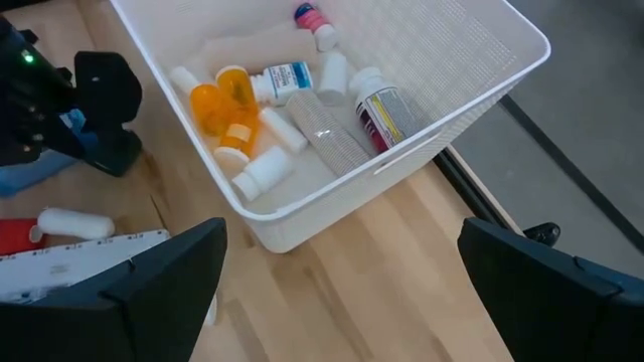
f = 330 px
Left or right of the gripper: the small white bottle located at <287, 78>?
(1) right (2) left
(2)
Fingertips: closer than 28 inches to the long white pill organizer located at <47, 269>?
(1) No (2) Yes
(2)
Which way in the onboard image, up or down, gets the tool pointing at the small white bottle located at <287, 78>?
(1) down (2) up
(2)
How far is it, along the gripper's heading, from the fingertips to the small white bottle located at <287, 78>?
(1) 8.4 inches (2) 14.9 inches (3) 46.9 inches (4) 26.5 inches
(2)
